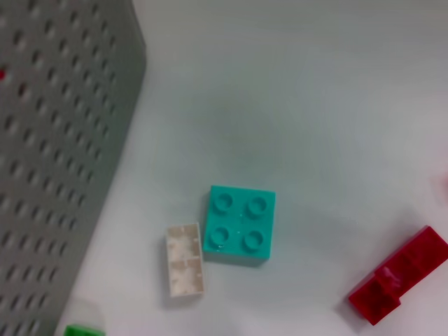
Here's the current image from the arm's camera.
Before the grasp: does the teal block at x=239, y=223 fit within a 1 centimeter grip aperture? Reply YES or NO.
NO
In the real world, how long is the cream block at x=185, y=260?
3.1 centimeters
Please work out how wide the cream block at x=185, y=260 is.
1.6 centimeters
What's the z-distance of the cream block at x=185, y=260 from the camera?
19.5 centimeters
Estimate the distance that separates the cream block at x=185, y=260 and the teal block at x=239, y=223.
3.0 centimeters
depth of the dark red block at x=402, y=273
18.8 centimeters
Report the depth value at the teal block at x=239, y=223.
19.8 centimeters
